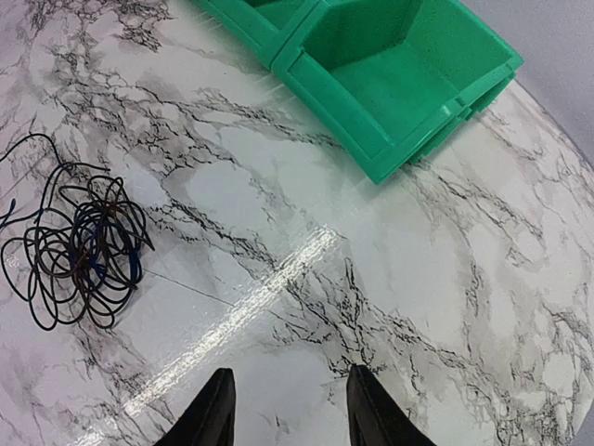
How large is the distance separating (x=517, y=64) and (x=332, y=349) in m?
0.27

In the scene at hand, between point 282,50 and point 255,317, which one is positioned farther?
point 282,50

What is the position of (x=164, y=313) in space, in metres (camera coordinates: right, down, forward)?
(-0.079, 0.059, 0.186)

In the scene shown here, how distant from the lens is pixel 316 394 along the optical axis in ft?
0.59

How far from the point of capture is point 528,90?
308mm

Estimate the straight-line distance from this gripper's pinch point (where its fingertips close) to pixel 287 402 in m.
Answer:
0.10

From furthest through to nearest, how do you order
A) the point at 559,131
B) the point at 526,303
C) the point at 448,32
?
1. the point at 559,131
2. the point at 448,32
3. the point at 526,303

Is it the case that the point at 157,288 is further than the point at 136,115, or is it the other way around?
the point at 136,115

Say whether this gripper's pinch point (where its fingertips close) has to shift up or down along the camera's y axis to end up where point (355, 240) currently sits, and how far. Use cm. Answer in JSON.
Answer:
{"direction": "up", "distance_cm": 3.9}

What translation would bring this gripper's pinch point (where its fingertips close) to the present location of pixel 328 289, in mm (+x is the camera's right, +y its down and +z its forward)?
(24, -8, 109)

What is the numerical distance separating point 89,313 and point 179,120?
0.16 m

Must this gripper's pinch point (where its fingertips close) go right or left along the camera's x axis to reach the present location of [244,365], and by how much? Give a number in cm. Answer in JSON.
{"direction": "left", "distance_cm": 2.8}

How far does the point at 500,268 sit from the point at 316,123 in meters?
0.19

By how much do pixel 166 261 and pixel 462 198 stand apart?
23.0 centimetres

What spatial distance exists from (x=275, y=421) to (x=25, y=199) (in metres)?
0.25

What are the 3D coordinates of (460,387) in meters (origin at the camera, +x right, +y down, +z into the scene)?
(0.123, 0.119, 0.185)

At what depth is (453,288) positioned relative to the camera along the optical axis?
210mm

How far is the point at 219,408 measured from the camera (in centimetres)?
7.6

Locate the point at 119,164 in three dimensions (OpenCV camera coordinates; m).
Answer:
(-0.129, -0.042, 0.217)

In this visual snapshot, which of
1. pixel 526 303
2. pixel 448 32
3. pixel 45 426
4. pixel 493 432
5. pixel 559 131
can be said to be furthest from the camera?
pixel 559 131

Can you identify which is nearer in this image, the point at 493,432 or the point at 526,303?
the point at 493,432

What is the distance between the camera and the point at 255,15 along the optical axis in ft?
0.73

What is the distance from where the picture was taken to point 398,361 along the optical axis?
0.622 ft

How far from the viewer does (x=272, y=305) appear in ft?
0.64

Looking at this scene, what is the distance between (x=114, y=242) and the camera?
0.18 meters

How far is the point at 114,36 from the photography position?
266 millimetres

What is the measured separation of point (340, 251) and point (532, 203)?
20.4cm
